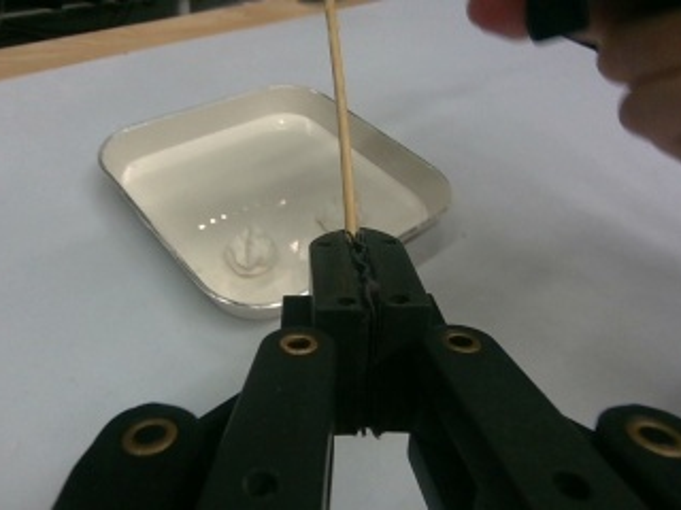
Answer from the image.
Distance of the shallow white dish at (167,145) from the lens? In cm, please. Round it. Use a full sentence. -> The shallow white dish at (167,145) has a depth from the camera of 27 cm.
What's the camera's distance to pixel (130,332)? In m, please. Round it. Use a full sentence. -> The estimated depth of pixel (130,332) from the camera is 0.19 m.
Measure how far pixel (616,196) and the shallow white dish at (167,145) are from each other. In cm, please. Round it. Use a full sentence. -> The actual distance between pixel (616,196) and the shallow white dish at (167,145) is close to 28 cm.
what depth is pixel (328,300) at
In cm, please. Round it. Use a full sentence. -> The estimated depth of pixel (328,300) from the camera is 8 cm.
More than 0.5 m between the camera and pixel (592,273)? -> No.
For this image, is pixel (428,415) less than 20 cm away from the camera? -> Yes.
